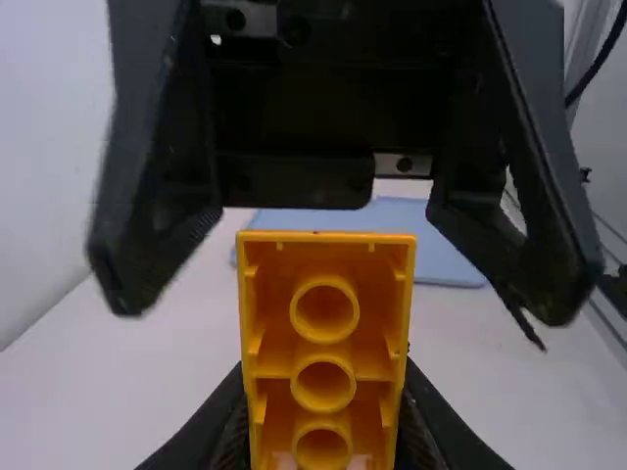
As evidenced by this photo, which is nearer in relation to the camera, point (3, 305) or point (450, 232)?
point (450, 232)

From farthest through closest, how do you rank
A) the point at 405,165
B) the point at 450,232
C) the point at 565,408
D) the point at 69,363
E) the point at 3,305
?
the point at 3,305 → the point at 69,363 → the point at 565,408 → the point at 405,165 → the point at 450,232

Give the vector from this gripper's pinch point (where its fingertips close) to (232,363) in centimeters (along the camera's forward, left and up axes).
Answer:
(31.4, 9.6, -10.0)

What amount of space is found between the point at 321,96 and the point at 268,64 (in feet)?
0.059

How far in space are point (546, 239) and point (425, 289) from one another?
479mm

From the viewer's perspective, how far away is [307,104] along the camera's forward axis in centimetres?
11.8

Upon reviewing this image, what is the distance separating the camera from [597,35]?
2.175ft

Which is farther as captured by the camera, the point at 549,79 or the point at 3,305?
the point at 3,305

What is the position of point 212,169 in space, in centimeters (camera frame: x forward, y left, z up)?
(11.4, 3.3, 2.1)

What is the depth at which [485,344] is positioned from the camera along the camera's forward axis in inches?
17.19

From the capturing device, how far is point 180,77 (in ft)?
0.263

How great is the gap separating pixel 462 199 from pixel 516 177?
44 mm

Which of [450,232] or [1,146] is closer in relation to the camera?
[450,232]

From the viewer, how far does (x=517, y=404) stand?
36.7 centimetres

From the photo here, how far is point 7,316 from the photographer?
0.447 meters

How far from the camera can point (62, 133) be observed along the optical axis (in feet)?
1.671

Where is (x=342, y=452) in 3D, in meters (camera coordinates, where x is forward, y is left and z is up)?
(0.083, -0.004, -0.047)

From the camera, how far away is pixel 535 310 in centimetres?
6.6

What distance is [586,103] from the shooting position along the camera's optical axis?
0.725 m

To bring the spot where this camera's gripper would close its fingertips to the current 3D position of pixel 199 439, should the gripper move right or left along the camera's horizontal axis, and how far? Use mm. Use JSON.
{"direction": "left", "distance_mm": 19}

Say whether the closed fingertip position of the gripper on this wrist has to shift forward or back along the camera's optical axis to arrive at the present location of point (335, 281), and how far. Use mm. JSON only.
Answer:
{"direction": "back", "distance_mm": 23}

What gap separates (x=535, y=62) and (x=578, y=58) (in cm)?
79.5

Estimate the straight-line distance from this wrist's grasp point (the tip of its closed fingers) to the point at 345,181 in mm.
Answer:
66

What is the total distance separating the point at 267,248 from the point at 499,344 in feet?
1.423

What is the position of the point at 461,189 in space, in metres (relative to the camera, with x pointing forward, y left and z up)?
(0.117, -0.043, 0.015)

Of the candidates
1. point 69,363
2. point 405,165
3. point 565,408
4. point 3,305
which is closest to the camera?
point 405,165

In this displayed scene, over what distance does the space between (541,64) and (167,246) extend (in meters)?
0.084
